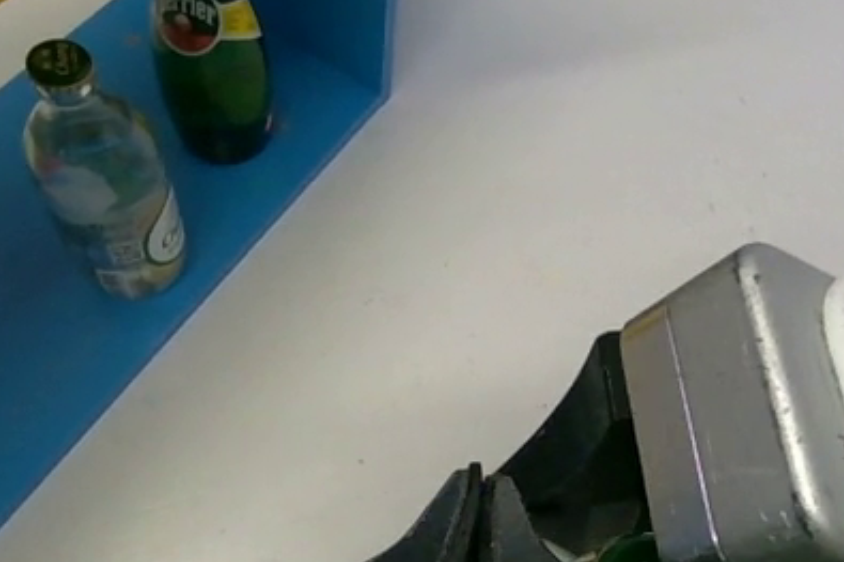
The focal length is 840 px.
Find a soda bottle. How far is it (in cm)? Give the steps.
Position in the image: (97, 167)
Endpoints: (44, 193), (152, 142)
Span in the image = √((152 − 44)² + (193 − 142)²) = 119 px
Actual span ≈ 5.9 cm
Depth = focal length × actual span ÷ span in the image = 840 × 5.9 ÷ 119 = 41.6 cm
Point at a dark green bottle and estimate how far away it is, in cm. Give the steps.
Position in the image: (206, 28)
Endpoints: (152, 32), (251, 7)
Span in the image = √((251 − 152)² + (32 − 7)²) = 102 px
Actual span ≈ 5.7 cm
Depth = focal length × actual span ÷ span in the image = 840 × 5.7 ÷ 102 = 46.9 cm
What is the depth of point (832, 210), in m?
0.665
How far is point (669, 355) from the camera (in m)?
0.110
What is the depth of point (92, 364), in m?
0.492
